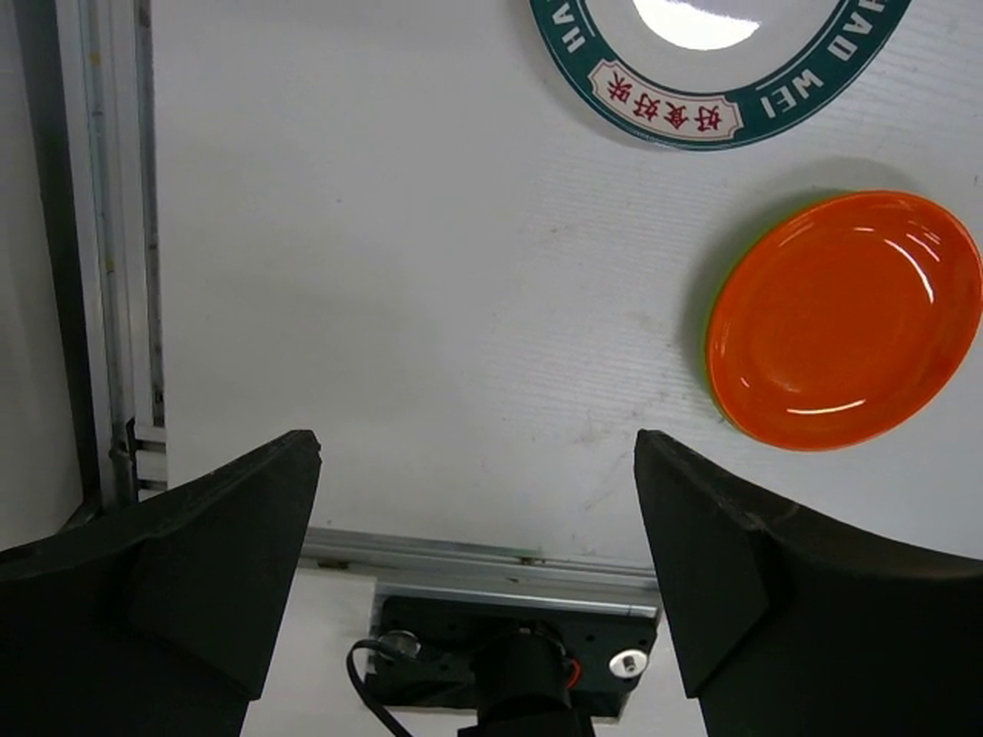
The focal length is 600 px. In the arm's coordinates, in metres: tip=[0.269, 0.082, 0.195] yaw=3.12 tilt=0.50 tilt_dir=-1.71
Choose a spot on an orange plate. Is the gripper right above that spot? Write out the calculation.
Orange plate: pixel (845, 321)
Where the gripper would land: (464, 274)
Gap right in the picture ≈ 0.216 m
Gap up in the picture ≈ -0.031 m
Picture right, in the arm's axes = (cos(yaw), sin(yaw)) = (cos(3.12), sin(3.12)) = (-1.000, 0.022)
Picture up, in the arm's axes = (-sin(yaw), cos(yaw)) = (-0.022, -1.000)
Move = gap right · picture right + gap up · picture up = 0.216 · (-1.000, 0.022) + (-0.031) · (-0.022, -1.000) = (-0.215, 0.036) m
Target = tip + move = (0.269, 0.082) + (-0.215, 0.036) = (0.054, 0.118) m
Distance to move = √((-0.215)² + 0.036²) = 0.218 m
Lined up (within 0.02 m)? 0.218 ≥ 0.02, so no
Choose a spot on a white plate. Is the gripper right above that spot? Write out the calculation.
White plate: pixel (684, 72)
Where the gripper would land: (464, 274)
Gap right in the picture ≈ 0.106 m
Gap up in the picture ≈ 0.095 m
Picture right, in the arm's axes = (cos(yaw), sin(yaw)) = (cos(3.12), sin(3.12)) = (-1.000, 0.022)
Picture up, in the arm's axes = (-sin(yaw), cos(yaw)) = (-0.022, -1.000)
Move = gap right · picture right + gap up · picture up = 0.106 · (-1.000, 0.022) + 0.095 · (-0.022, -1.000) = (-0.108, -0.093) m
Target = tip + move = (0.269, 0.082) + (-0.108, -0.093) = (0.161, -0.011) m
Distance to move = √((-0.108)² + (-0.093)²) = 0.143 m
Lined up (within 0.02 m)? 0.143 ≥ 0.02, so no
